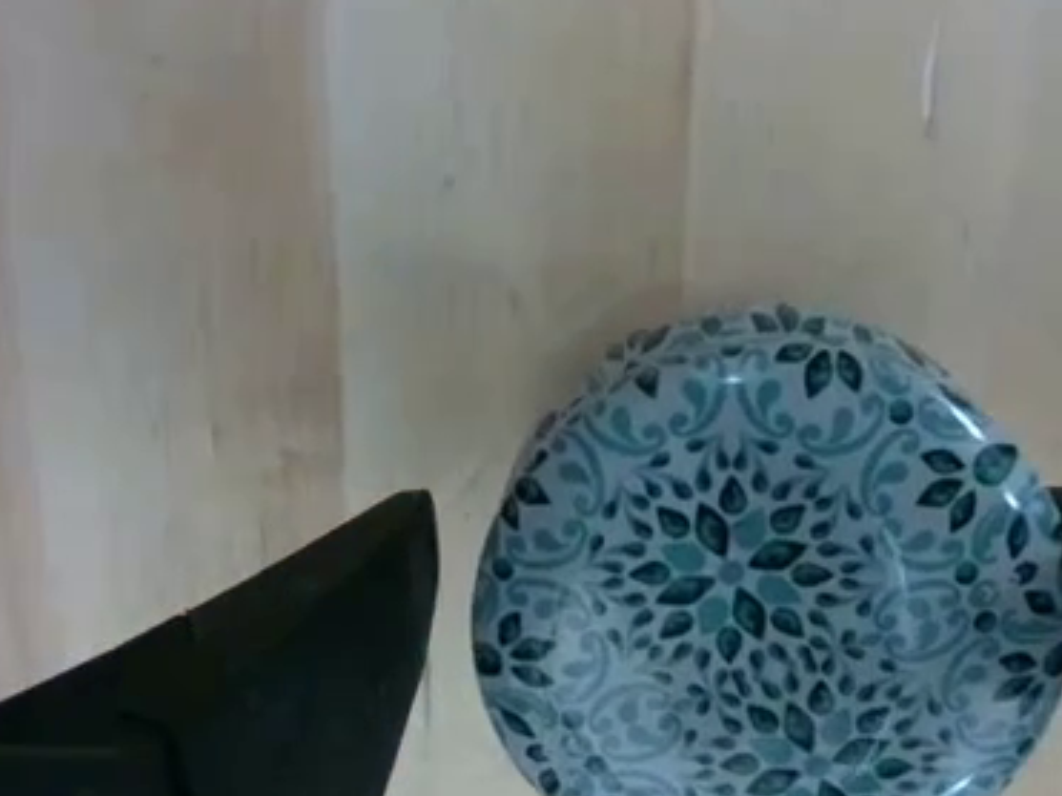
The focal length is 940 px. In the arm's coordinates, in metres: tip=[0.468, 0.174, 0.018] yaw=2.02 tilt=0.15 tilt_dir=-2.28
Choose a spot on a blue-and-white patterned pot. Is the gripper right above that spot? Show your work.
Blue-and-white patterned pot: pixel (777, 576)
Going straight down, the gripper lands at: (760, 544)
Gap right in the picture ≈ 0.001 m
Gap up in the picture ≈ 0.006 m, ignoring height (the point only appears below the landing spot because of the viewpoint)
Picture right, in the arm's axes = (cos(yaw), sin(yaw)) = (cos(2.02), sin(2.02)) = (-0.434, 0.901)
Picture up, in the arm's axes = (-sin(yaw), cos(yaw)) = (-0.901, -0.434)
Move = gap right × picture right + gap up × picture up = 0.001 × (-0.434, 0.901) + 0.006 × (-0.901, -0.434) = (-0.006, -0.002) m
Goal = tip + move = (0.468, 0.174) + (-0.006, -0.002) = (0.462, 0.172) m
Distance to move = √((-0.006)² + (-0.002)²) = 0.006 m
Lined up (within 0.02 m)? 0.006 < 0.02, so yes
